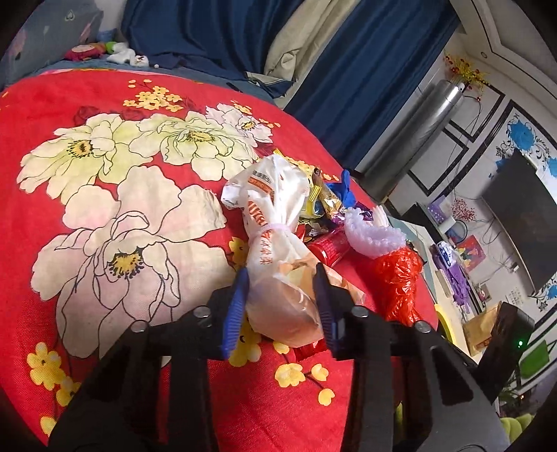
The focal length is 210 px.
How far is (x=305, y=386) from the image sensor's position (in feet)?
0.38

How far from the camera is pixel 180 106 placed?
28.9cm

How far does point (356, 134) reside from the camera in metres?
2.02

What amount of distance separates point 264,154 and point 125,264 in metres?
0.27

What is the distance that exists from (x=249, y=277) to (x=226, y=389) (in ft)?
0.24

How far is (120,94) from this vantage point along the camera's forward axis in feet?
0.77

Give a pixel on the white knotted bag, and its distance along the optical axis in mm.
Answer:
(275,222), 155 mm

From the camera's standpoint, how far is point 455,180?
1734 millimetres

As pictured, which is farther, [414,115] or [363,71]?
[414,115]

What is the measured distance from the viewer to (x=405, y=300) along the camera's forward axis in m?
0.19

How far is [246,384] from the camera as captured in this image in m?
0.10

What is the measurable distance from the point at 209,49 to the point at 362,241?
5.160 feet

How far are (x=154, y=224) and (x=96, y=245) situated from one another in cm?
5.0

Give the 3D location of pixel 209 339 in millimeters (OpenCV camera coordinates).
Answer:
(-24, 42, 65)

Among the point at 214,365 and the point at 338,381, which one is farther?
the point at 338,381

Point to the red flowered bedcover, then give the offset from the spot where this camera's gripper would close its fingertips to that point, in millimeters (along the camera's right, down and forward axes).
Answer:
(146, 104), offset (-205, -217, 120)

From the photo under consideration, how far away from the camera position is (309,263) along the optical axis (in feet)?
0.41

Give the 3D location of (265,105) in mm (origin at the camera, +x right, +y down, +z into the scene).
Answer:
(-37, -328, 543)

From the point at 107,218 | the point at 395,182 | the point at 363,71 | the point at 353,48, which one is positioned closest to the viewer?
the point at 107,218
